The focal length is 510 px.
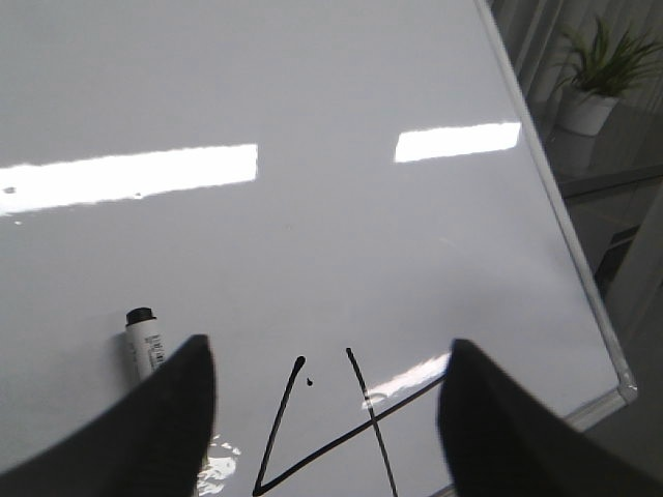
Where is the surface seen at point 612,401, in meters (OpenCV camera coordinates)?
(0.275, 0.170, 0.505)

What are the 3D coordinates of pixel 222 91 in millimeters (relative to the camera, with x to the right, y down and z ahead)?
(-79, -98, 369)

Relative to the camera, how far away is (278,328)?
0.337 metres

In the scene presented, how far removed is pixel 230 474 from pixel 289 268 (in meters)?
0.131

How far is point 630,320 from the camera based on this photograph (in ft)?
1.755

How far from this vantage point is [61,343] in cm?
27.0

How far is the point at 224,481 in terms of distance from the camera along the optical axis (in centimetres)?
29.2

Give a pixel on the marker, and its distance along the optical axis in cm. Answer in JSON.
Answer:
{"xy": [143, 341], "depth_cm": 27.8}

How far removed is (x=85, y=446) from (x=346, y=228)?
1.078 ft

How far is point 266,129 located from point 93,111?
117 millimetres

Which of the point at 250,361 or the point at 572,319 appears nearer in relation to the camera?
the point at 250,361

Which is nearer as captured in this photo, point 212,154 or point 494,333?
point 212,154

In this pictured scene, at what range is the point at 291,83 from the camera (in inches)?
16.04

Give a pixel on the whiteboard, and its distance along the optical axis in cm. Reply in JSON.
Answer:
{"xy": [311, 260], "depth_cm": 36.8}

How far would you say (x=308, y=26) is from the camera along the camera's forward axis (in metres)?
0.435

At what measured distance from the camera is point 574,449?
0.074 m

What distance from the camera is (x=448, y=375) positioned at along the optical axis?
0.114 m

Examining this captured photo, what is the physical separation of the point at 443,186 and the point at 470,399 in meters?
0.384

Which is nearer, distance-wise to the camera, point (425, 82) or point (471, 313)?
point (471, 313)
